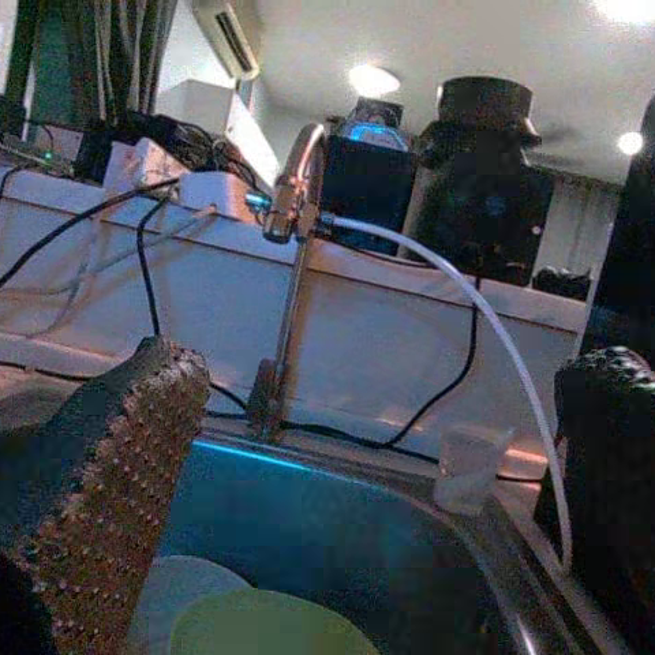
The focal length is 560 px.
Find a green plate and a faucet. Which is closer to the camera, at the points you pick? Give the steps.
Green plate: pixel (253, 621), depth ≈ 49.3 cm
Faucet: pixel (292, 212), depth ≈ 41.4 cm
Depths: 41.4 < 49.3
Closer to the camera: faucet
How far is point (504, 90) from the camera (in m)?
0.758
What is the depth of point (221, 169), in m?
0.631
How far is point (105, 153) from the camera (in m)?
0.700
